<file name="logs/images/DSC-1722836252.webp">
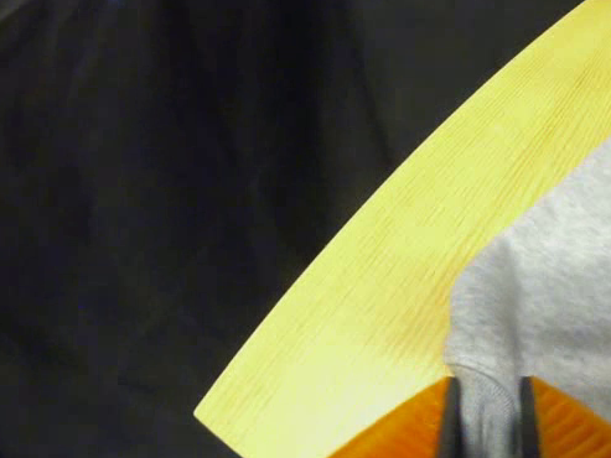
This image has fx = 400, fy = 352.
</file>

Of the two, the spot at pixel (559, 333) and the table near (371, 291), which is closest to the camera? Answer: The closer one is the spot at pixel (559, 333).
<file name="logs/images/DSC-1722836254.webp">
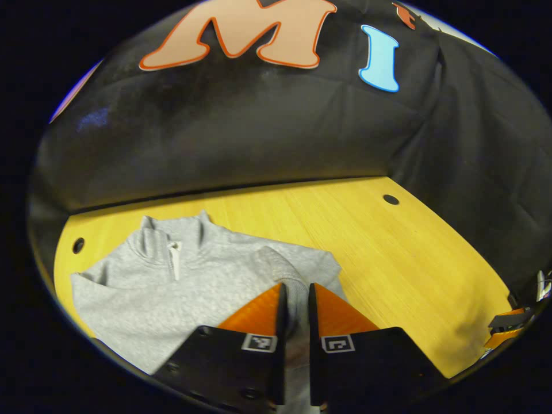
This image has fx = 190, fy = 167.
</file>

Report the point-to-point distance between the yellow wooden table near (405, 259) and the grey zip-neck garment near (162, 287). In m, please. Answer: Around 0.426m.
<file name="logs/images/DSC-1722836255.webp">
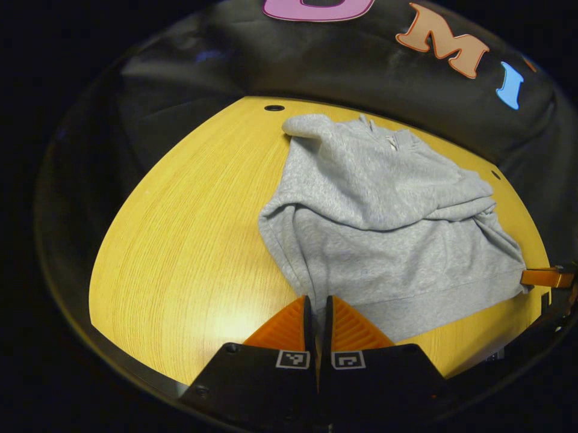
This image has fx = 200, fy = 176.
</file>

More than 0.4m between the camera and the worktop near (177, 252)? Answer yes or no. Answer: no
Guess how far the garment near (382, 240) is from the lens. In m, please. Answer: It's about 0.191m away.
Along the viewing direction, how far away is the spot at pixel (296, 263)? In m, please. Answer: That's 0.170m.
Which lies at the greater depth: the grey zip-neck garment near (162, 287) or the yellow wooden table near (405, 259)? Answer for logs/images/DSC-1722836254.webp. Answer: The yellow wooden table sits farther back.
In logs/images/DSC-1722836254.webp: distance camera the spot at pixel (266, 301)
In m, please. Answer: Roughly 0.103m.
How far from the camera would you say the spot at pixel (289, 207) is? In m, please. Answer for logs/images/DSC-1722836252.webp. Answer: Looks like 0.630m.
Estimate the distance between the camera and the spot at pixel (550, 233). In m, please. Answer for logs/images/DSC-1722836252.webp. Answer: Somewhere near 0.156m.
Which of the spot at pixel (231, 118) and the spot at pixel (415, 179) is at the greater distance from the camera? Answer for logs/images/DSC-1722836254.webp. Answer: The spot at pixel (415, 179) is deeper.
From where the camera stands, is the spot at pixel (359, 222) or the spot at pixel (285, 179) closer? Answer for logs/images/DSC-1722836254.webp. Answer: The spot at pixel (359, 222) is in front.
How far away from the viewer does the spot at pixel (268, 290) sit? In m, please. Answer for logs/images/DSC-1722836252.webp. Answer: The depth is 0.641m.
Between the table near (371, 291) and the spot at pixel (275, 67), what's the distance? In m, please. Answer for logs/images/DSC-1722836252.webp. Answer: approx 0.426m
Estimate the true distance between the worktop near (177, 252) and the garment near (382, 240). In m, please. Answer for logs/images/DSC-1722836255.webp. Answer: The distance is about 0.226m.
